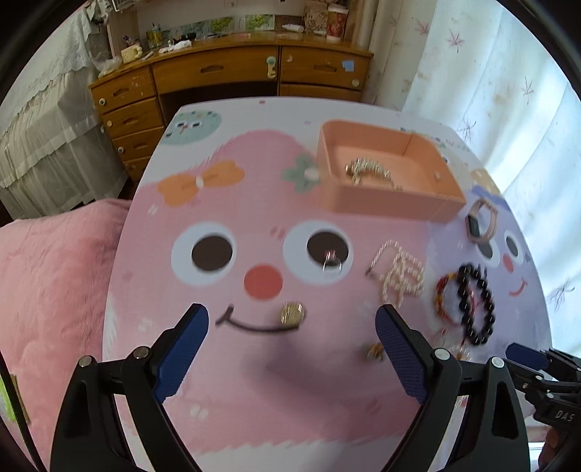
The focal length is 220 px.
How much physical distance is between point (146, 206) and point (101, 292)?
26.6cm

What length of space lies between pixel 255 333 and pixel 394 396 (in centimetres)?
13.7

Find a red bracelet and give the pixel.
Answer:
[445,296]

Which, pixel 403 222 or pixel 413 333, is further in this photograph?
pixel 403 222

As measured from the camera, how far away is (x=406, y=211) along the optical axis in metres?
0.228

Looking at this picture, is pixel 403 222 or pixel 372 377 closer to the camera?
pixel 372 377

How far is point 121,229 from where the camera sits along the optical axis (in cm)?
40.2

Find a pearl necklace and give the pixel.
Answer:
(401,274)

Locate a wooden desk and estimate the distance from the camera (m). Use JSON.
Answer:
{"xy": [225, 76], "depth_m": 0.628}

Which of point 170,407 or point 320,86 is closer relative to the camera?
point 170,407

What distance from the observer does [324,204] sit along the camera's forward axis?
239mm

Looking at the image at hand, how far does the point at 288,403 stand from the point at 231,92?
36.87 inches

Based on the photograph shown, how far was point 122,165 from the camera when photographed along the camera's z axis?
0.952m

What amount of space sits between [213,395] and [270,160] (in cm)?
26.8

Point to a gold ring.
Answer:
(292, 313)

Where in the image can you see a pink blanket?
[51, 291]

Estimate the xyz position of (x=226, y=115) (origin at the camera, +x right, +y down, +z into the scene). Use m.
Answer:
(-0.110, -0.230, 0.333)

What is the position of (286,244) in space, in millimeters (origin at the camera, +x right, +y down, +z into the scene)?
(-3, -2, 215)

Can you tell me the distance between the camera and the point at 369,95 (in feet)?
2.287

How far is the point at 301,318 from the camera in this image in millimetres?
181

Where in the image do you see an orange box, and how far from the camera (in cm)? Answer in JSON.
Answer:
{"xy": [390, 201], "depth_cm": 21.4}

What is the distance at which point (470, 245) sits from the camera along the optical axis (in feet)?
0.756

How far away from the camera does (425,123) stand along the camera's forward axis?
0.394 m
